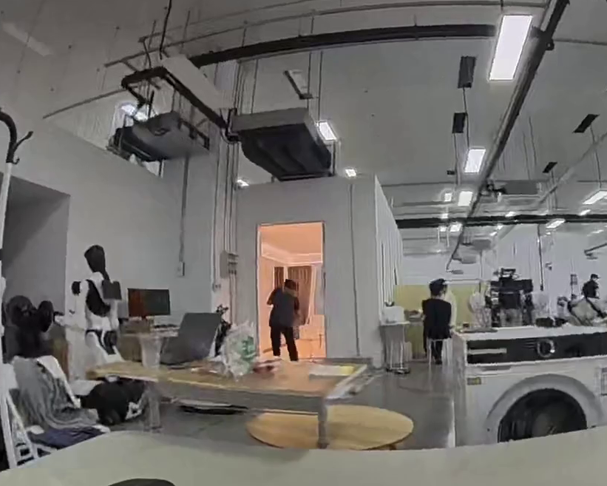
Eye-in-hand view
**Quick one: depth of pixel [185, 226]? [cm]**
634.4 centimeters

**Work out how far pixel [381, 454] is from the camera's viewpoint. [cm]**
102.6 centimeters

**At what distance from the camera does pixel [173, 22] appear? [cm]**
575.6 centimeters

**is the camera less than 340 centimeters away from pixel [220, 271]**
no

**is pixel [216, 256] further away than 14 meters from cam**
no

